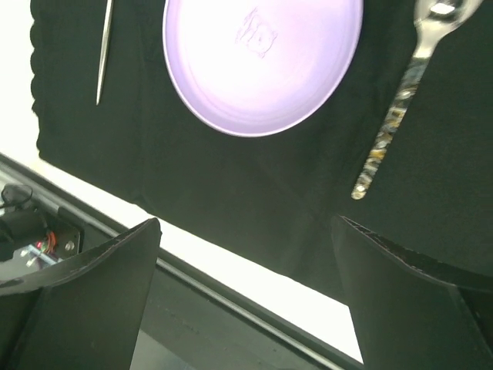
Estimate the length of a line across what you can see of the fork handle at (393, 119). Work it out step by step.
Actual span ≈ 13.5 cm
Edge pixels: (358, 199), (421, 57)
Span in pixels = √((421 - 358)² + (199 - 57)²) = 155 px
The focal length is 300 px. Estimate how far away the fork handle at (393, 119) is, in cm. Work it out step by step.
Depth = focal length × actual span / span in pixels = 300 × 13.5 / 155 = 26.1 cm
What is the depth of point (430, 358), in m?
0.073
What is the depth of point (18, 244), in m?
0.482
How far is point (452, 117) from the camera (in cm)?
25.2
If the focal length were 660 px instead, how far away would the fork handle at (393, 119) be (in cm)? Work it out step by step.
Depth = focal length × actual span / span in pixels = 660 × 13.5 / 155 = 57.5 cm
